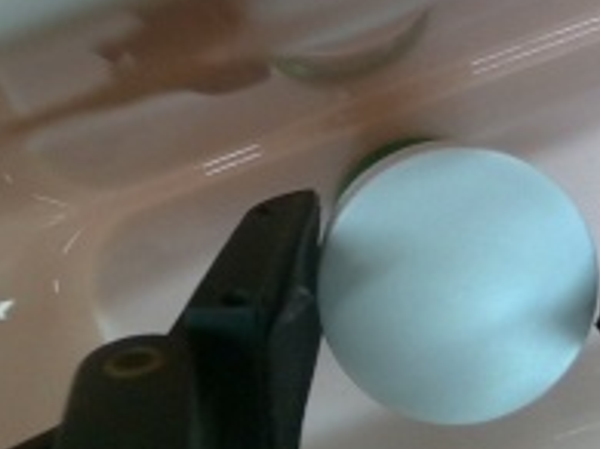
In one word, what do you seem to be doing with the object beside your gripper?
Grasping

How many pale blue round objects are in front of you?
Just one

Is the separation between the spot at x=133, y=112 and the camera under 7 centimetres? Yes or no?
No.

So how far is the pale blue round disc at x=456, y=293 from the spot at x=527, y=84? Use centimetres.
6.9 centimetres.

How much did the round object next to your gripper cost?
Can't tell from the photo

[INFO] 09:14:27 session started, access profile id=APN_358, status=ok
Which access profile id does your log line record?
The access profile id in the log is APN_358.

